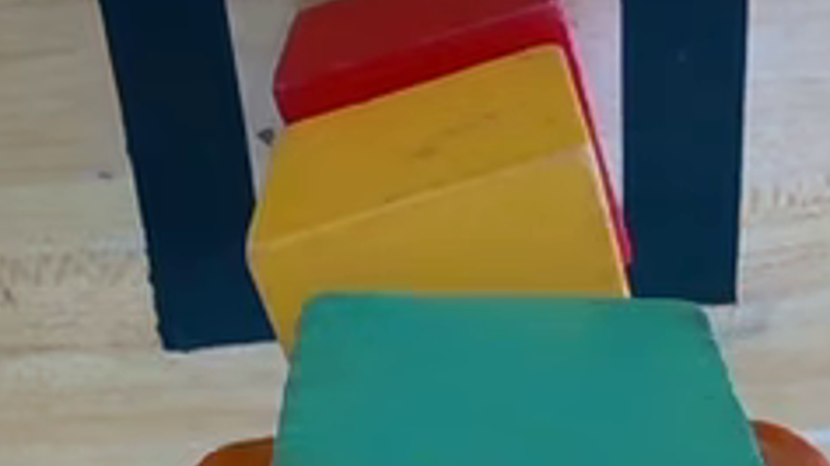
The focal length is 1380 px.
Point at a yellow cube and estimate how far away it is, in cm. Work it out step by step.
Position in the image: (450, 187)
Edge pixels: (249, 246), (598, 167)
Span in the image = sqrt((598 - 249)^2 + (246 - 167)^2) = 358 px
Real span: about 3.9 cm
Distance = focal length * real span / span in the image = 1380 * 3.9 / 358 = 15.0 cm
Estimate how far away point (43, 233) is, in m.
0.237
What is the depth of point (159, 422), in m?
0.256
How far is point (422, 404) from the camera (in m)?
0.122
